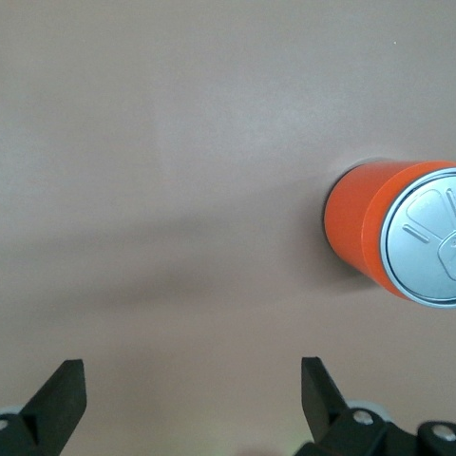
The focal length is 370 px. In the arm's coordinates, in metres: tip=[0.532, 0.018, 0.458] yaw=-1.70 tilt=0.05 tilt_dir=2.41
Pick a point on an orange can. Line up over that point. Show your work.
Orange can: at (427, 228)
Going straight down, the gripper lands at: (217, 220)
Gap right in the image ≈ 0.248 m
Gap up in the image ≈ 0.017 m (as if seen from straight overhead; perspective puts the point's pixel below the landing spot)
Image right, in the arm's axes = (cos(yaw), sin(yaw)) = (cos(-1.70), sin(-1.70)) = (-0.129, -0.992)
Image up, in the arm's axes = (-sin(yaw), cos(yaw)) = (0.992, -0.129)
Move = gap right × image right + gap up × image up = 0.248 × (-0.129, -0.992) + 0.017 × (0.992, -0.129) = (-0.015, -0.248) m
Goal = tip + move = (0.532, 0.018) + (-0.015, -0.248) = (0.517, -0.230) m
Length of the move = √((-0.015)² + (-0.248)²) = 0.248 m
Lined up before the move (within 0.02 m)? 0.248 ≥ 0.02, so no
